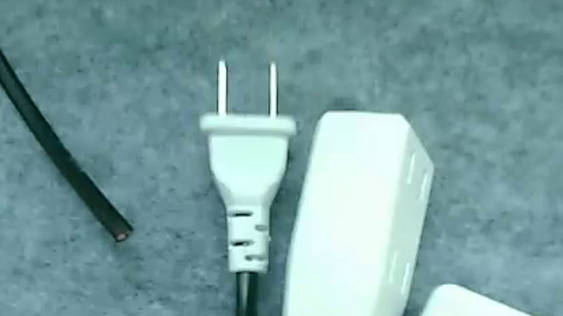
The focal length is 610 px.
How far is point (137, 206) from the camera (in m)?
0.173
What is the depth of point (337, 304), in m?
0.128
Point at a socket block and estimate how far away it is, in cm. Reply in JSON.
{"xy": [357, 228], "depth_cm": 12.9}
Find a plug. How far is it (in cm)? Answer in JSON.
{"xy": [248, 175], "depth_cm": 15.2}
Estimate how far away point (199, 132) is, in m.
0.171
